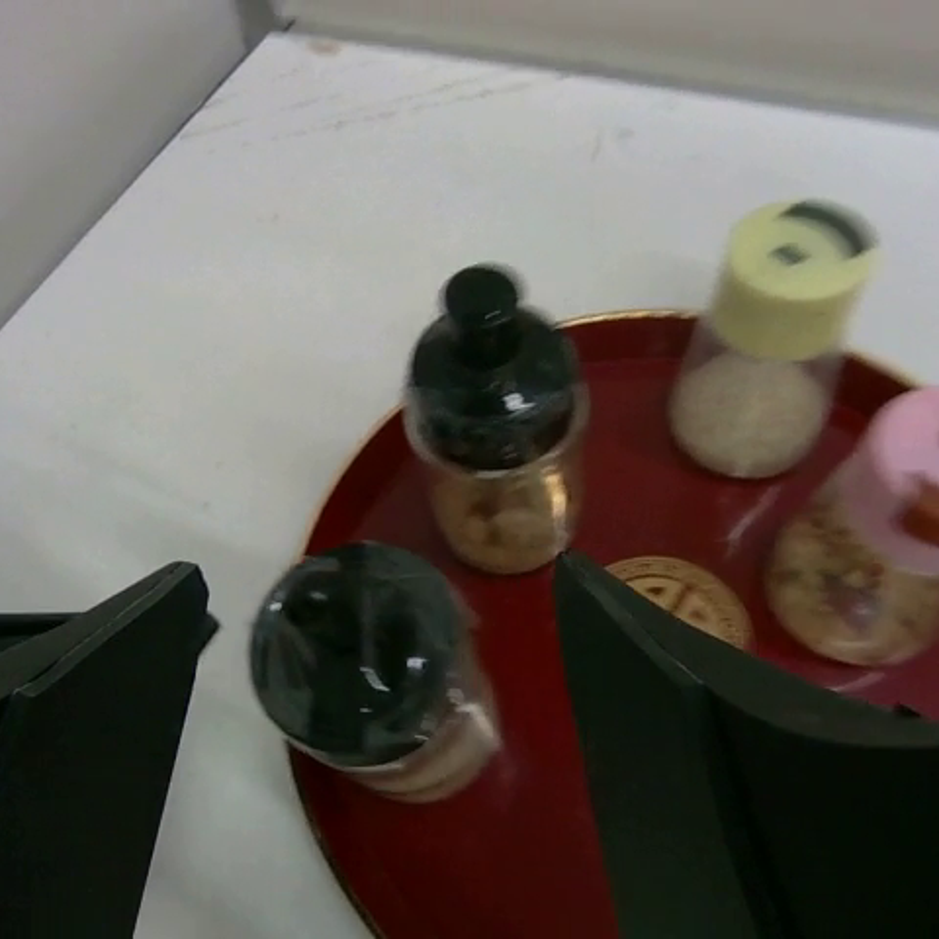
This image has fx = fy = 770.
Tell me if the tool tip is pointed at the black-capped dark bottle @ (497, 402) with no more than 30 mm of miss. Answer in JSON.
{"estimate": false}
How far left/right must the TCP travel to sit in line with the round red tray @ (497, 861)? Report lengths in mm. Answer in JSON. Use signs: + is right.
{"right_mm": 40}
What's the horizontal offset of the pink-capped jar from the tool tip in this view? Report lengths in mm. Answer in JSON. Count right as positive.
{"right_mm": 152}
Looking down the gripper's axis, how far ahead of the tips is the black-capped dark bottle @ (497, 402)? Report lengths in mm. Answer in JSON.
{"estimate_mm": 94}
